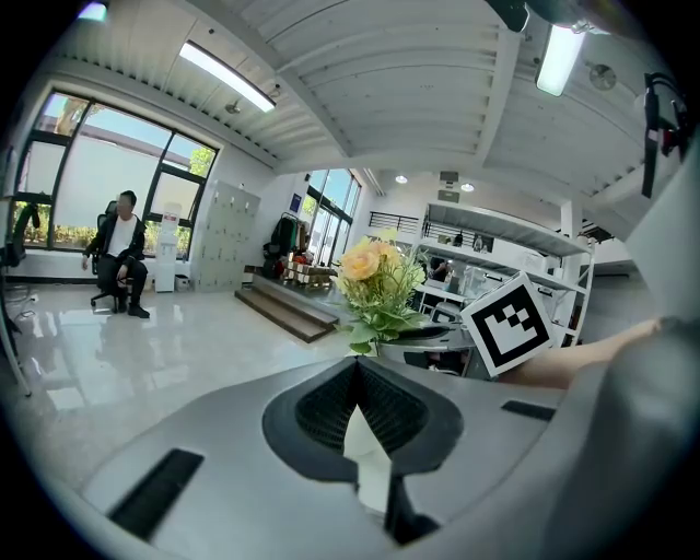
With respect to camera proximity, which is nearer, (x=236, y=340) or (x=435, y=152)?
(x=236, y=340)

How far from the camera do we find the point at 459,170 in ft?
5.543

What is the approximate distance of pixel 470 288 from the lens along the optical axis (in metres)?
1.329

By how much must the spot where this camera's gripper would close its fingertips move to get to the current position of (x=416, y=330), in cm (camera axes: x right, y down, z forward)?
(7.7, 1.7, 9.7)

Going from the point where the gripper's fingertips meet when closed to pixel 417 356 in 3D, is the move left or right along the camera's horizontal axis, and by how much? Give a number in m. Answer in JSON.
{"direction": "right", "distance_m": 0.064}

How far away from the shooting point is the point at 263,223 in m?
3.238

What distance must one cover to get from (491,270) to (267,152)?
14.099 ft

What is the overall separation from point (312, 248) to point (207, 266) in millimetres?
3264

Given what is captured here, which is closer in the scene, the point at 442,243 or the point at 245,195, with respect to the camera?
the point at 442,243

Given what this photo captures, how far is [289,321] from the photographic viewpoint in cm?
211.4

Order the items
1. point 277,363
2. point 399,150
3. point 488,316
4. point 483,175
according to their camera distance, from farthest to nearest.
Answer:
1. point 399,150
2. point 483,175
3. point 277,363
4. point 488,316

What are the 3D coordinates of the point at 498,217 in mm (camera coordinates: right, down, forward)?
(1318, -553, 1154)

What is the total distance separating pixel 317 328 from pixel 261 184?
3.102 meters

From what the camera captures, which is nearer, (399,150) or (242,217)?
(399,150)

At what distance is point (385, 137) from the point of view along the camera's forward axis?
1.833m

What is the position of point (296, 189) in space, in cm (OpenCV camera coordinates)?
(-138.5, -221.4, 372.8)

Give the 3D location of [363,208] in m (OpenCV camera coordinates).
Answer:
(0.503, -3.106, 6.995)

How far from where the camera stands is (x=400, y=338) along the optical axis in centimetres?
20.2

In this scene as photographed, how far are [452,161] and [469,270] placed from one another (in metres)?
1.508

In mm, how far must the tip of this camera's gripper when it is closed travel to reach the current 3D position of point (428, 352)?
94

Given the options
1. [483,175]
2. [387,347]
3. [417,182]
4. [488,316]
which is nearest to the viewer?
[488,316]

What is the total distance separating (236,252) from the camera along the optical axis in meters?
2.581

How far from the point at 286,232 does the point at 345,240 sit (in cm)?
346.7

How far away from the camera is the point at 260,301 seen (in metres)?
2.443

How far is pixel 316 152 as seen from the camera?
2.515 meters

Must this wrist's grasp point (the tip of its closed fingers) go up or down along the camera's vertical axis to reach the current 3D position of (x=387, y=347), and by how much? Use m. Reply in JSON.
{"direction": "down", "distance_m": 0.033}

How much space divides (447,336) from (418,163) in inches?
97.82
